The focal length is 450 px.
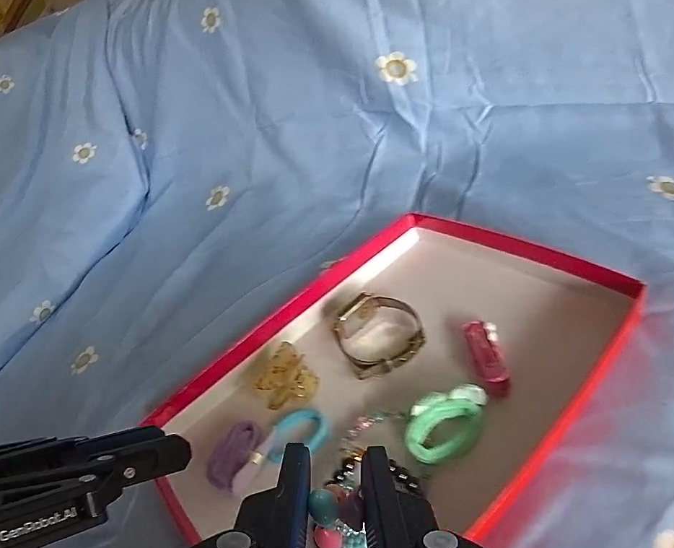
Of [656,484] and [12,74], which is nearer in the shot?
[656,484]

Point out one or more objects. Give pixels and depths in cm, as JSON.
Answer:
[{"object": "blue flowered bedspread", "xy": [393, 121], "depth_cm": 50.3}]

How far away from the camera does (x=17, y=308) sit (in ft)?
1.92

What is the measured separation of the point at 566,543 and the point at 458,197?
317 millimetres

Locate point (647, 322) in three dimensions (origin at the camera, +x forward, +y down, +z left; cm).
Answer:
(22.8, 2.3, -19.5)

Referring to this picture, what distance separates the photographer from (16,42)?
28.16 inches

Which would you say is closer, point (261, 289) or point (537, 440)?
point (537, 440)

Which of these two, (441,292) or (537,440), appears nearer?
(537,440)

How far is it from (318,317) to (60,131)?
74.0cm

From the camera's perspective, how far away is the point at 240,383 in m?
0.31

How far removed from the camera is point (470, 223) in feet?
1.20

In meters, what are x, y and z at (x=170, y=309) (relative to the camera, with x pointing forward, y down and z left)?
(0.468, 0.036, 0.184)

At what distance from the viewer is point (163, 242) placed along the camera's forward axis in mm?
639

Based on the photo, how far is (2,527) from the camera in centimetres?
10.1

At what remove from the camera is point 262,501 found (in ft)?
0.28

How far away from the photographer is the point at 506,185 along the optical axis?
1.289ft

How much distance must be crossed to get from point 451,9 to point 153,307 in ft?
1.63

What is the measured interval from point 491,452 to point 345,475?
7.8 cm
